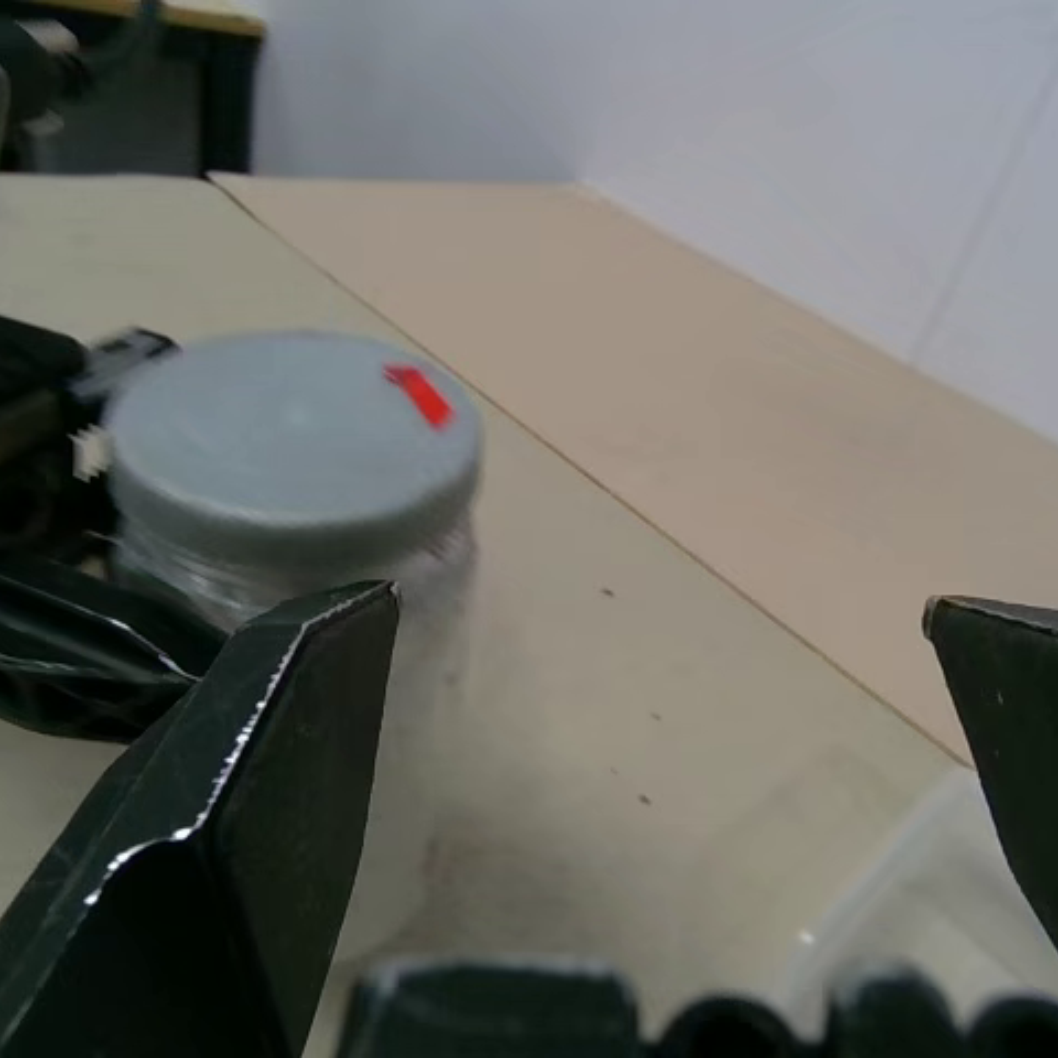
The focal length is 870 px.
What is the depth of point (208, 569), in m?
0.116
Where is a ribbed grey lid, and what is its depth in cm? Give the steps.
Location: (265, 450)
Edge pixels: (113, 449), (479, 449)
Size in the image = 479 - 113 = 366 px
Physical size ~ 5.1 cm
Depth = focal length * physical size / size in the image = 870 * 5.1 / 366 = 12.1 cm
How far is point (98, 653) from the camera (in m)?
0.121
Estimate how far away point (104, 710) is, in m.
0.120
